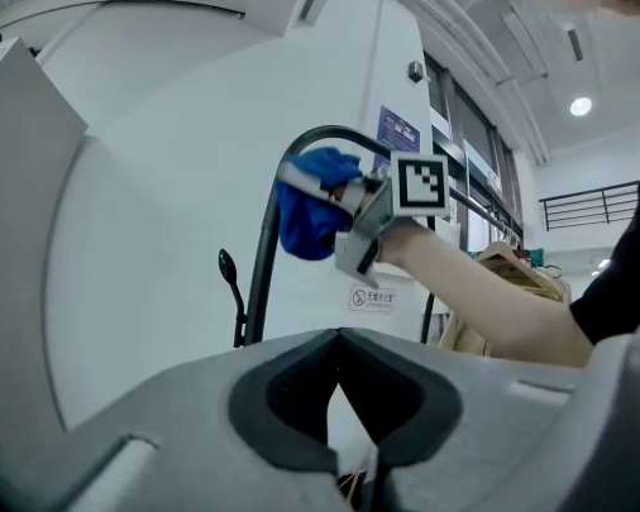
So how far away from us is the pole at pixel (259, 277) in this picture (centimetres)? That's 22.9 centimetres.
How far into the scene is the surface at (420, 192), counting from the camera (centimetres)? Somewhere near 16.5 centimetres.
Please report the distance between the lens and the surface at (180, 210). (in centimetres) 53.2 centimetres from the camera.
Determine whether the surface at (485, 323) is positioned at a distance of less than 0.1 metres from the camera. no
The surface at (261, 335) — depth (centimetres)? Roughly 22.5 centimetres.
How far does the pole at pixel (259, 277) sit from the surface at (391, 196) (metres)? Looks like 0.175 metres.
